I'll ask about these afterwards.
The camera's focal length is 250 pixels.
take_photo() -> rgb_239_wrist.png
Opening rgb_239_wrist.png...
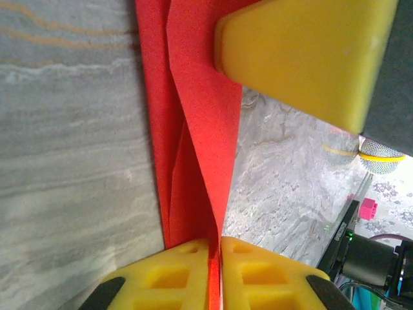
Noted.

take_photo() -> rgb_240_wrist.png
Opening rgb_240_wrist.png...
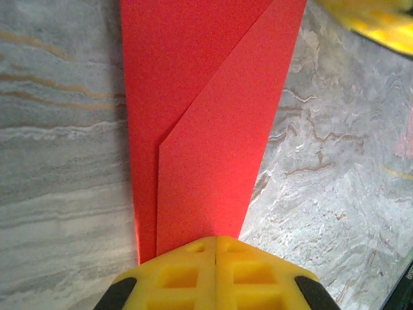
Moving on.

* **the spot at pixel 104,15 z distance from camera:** 6 centimeters
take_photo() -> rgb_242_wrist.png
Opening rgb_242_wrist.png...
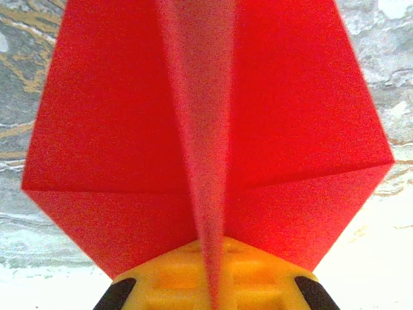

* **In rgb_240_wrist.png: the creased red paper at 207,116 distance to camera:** 8 centimeters
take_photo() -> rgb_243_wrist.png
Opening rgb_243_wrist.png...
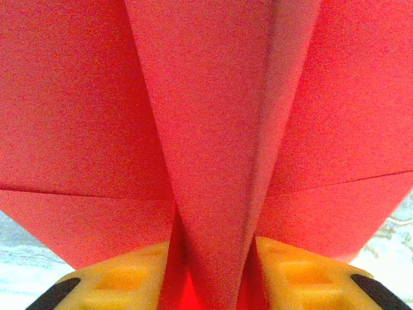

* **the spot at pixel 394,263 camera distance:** 10 centimeters
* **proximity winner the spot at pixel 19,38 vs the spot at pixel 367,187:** the spot at pixel 19,38
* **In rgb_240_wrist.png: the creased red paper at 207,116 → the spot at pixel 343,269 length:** 17 centimeters
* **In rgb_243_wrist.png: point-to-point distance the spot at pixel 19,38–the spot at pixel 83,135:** 3 centimeters
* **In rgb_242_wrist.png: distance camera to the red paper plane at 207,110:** 8 centimeters
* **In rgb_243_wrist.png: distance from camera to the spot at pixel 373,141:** 8 centimeters
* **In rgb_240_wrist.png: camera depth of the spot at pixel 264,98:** 9 centimeters
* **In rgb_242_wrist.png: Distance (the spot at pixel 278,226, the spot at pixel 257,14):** 7 centimeters
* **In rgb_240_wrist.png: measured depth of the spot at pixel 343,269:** 18 centimeters
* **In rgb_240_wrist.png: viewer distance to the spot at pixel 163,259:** 7 centimeters
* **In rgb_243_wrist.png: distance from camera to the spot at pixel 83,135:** 8 centimeters
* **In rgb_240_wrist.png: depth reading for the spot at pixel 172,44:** 7 centimeters
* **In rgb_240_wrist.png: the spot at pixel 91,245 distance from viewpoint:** 7 centimeters
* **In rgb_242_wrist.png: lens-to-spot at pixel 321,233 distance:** 9 centimeters
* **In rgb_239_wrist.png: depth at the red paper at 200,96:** 7 centimeters
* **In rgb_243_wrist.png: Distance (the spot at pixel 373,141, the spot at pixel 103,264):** 9 centimeters
